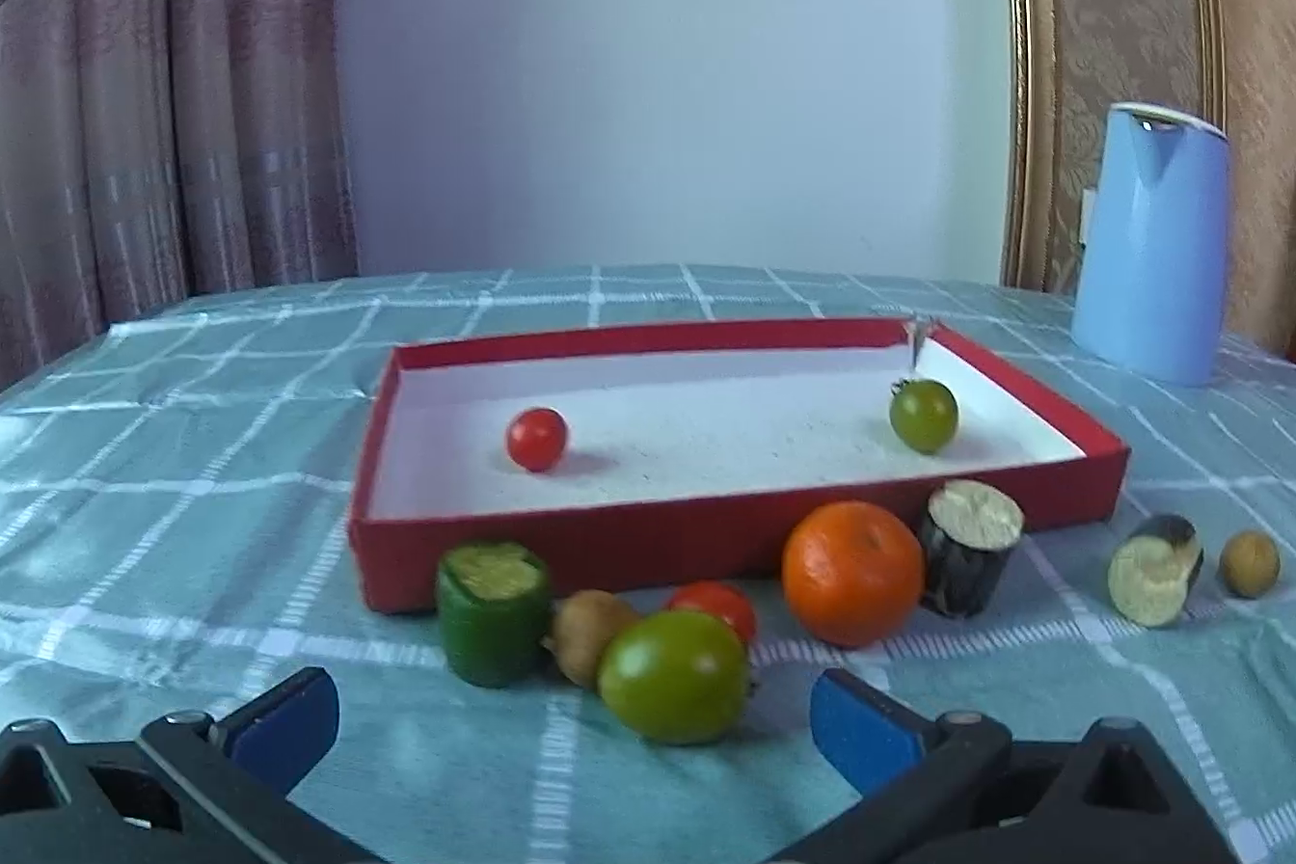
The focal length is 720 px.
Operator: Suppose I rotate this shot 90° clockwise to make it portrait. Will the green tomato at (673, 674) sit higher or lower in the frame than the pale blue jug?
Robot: Higher
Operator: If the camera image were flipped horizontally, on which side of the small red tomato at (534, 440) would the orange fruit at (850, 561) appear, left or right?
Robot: Left
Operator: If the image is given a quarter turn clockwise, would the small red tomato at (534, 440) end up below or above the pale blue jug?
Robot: Above
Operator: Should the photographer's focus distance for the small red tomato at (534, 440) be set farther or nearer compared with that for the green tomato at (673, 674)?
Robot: Farther
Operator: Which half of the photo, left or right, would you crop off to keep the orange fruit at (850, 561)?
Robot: Left
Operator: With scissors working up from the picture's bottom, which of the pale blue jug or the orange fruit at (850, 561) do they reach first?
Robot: The orange fruit
